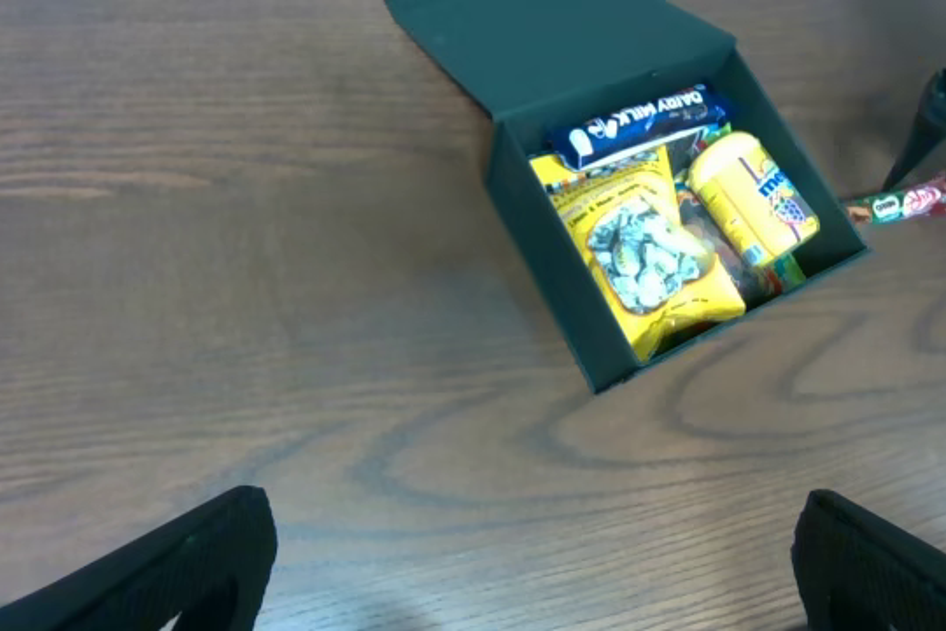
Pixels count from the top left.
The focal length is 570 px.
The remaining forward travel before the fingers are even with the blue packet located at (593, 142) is 343 mm.
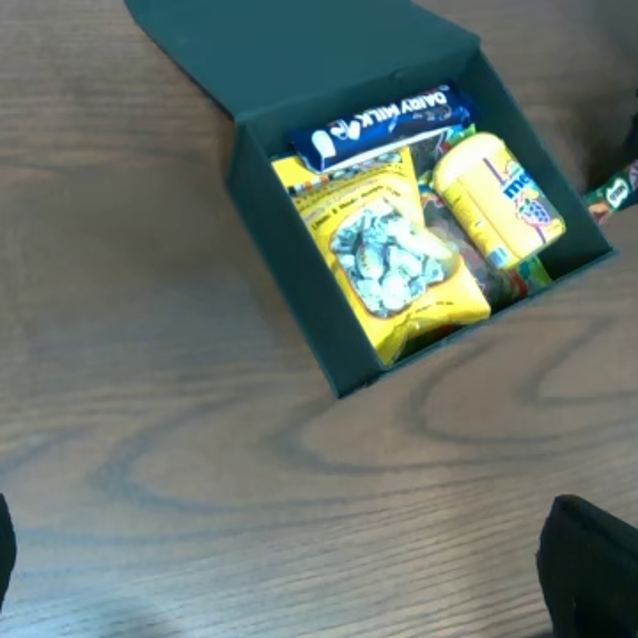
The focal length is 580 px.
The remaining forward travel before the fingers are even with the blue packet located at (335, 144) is 344 mm.
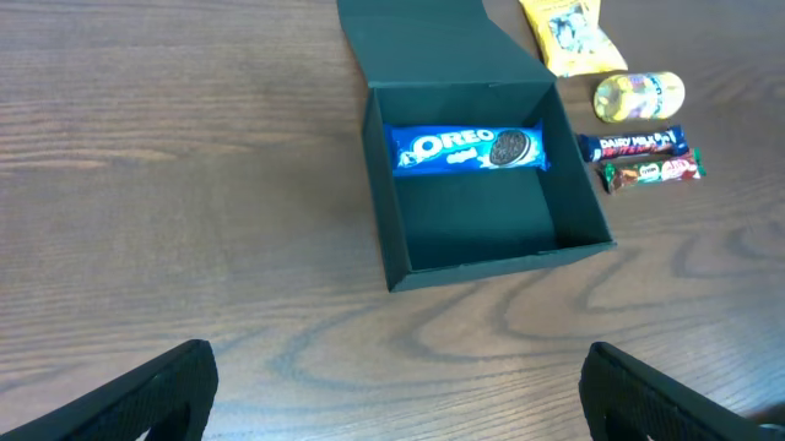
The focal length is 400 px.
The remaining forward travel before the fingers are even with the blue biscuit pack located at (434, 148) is 325 mm.
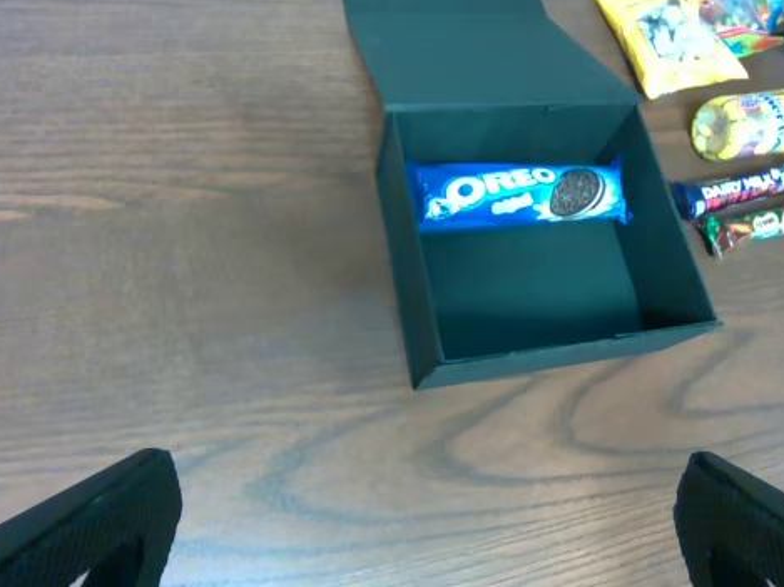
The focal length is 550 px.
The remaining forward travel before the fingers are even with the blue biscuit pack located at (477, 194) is 324 mm.
